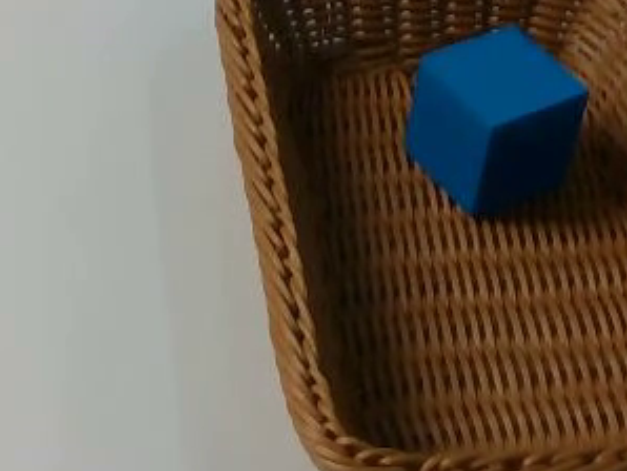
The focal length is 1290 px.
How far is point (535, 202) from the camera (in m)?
0.555
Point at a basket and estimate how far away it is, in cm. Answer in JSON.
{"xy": [285, 226], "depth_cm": 46.3}
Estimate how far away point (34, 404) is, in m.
0.482
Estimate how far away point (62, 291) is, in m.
0.520
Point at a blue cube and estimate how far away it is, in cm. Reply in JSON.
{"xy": [495, 118], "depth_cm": 50.8}
